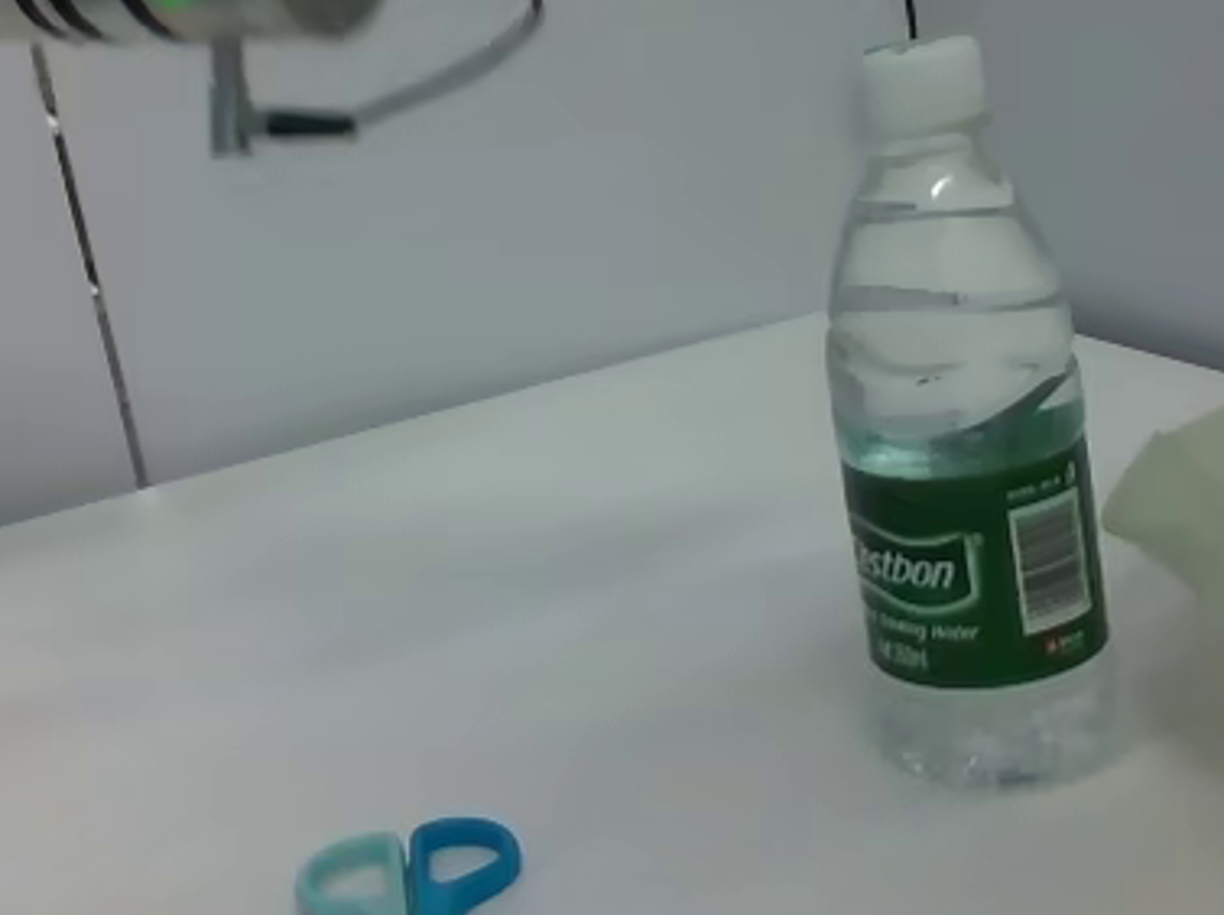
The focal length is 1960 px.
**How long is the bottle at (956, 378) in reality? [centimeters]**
17.7

